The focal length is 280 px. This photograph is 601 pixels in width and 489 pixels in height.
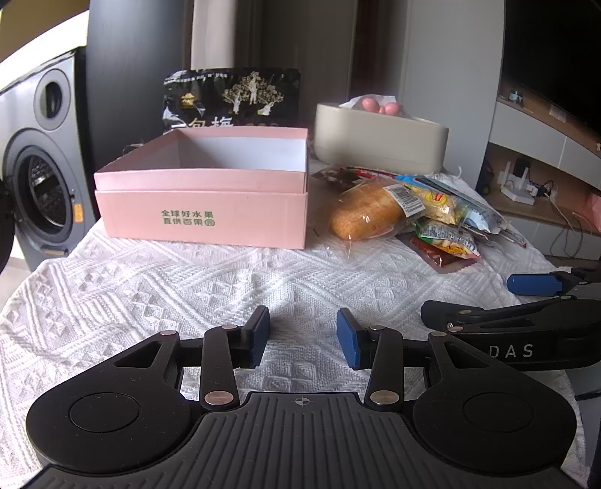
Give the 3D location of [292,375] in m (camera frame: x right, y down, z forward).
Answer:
(-0.005, 0.064, 0.132)

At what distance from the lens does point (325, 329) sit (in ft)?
0.522

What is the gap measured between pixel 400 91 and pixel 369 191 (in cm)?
89.2

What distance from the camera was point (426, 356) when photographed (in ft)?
0.284

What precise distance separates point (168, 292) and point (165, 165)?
0.239m

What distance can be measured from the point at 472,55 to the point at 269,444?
1.265 metres

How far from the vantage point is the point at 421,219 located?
0.242 meters

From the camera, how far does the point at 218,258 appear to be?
220 mm

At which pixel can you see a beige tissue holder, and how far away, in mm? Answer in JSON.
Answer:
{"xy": [379, 141], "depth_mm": 418}

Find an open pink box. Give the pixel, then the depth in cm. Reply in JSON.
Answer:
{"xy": [203, 216], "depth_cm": 22.3}

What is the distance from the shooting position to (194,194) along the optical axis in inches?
8.35

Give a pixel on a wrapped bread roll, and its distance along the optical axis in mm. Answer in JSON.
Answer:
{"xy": [366, 214], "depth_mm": 234}

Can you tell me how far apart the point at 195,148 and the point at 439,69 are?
969 millimetres

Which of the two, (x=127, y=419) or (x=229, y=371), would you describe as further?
(x=229, y=371)

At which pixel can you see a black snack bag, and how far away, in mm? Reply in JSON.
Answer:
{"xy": [235, 100], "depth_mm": 407}

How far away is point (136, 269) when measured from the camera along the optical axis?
18.6 centimetres

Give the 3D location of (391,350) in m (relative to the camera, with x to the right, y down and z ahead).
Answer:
(0.029, 0.033, 0.084)

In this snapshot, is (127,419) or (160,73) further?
(160,73)

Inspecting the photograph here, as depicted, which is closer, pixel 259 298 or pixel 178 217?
pixel 259 298

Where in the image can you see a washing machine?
[36,177]

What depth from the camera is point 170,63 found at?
1.476ft

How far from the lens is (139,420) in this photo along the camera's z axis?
0.047 metres
